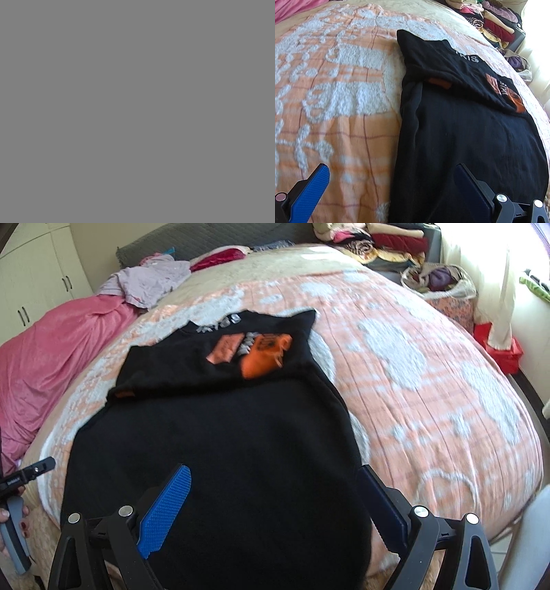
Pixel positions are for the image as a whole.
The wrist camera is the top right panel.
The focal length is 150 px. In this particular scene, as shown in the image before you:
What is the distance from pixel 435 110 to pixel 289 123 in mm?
181

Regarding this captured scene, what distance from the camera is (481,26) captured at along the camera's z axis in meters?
1.43

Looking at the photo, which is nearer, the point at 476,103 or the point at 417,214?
the point at 417,214

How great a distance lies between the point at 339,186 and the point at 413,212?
0.246ft

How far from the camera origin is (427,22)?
1.885 ft

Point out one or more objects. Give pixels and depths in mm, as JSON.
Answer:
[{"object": "black shirt", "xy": [465, 144], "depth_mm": 192}, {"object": "orange-and-white blanket", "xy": [321, 84], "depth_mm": 182}]

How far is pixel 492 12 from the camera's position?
54.90 inches

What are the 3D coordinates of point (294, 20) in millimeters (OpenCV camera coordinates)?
(-350, -302, 310)

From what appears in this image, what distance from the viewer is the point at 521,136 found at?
280 mm

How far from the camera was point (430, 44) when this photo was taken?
0.36 meters

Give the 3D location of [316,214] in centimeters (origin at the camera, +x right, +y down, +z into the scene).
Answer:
(-8.7, 9.7, 9.8)

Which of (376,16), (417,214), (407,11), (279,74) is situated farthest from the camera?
(407,11)

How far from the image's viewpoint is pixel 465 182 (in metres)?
0.09

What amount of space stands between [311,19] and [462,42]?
0.55 m

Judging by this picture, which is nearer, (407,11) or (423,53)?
(423,53)

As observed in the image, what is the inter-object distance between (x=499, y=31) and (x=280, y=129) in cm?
209.6

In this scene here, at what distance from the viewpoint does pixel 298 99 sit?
6.01 inches

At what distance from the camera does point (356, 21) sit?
14.53 inches
